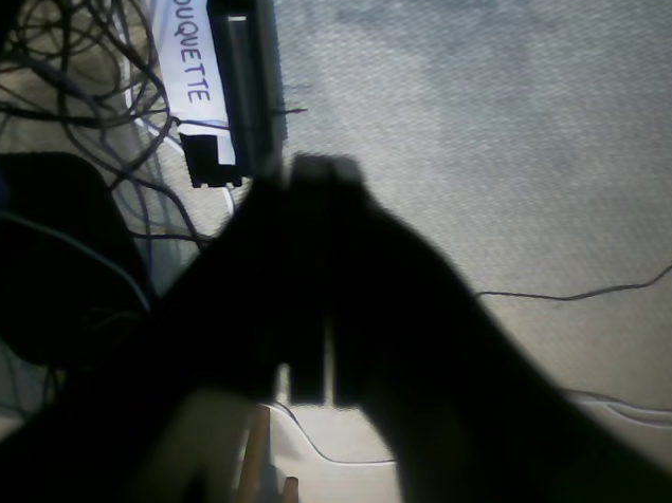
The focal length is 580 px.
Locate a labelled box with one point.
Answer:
(204,79)

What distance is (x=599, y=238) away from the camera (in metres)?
0.504

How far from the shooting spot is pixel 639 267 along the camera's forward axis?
0.527m

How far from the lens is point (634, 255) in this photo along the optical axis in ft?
1.696

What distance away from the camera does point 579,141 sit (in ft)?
1.447

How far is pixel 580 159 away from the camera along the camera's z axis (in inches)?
17.77
